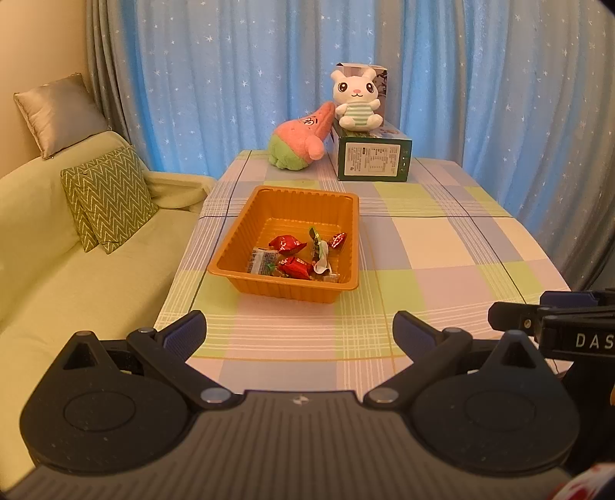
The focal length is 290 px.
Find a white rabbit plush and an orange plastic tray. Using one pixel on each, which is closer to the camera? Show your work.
White rabbit plush: pixel (355, 102), depth ≈ 67.9 cm
Orange plastic tray: pixel (296, 200), depth ≈ 58.9 cm
Compare the depths: 58.9 < 67.9
Answer: orange plastic tray
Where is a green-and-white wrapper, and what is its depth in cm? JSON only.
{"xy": [323, 250], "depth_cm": 49.3}
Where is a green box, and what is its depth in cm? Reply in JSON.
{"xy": [374, 159], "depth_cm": 73.0}
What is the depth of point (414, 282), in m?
0.46
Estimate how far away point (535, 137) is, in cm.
79.1
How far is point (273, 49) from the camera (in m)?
0.89
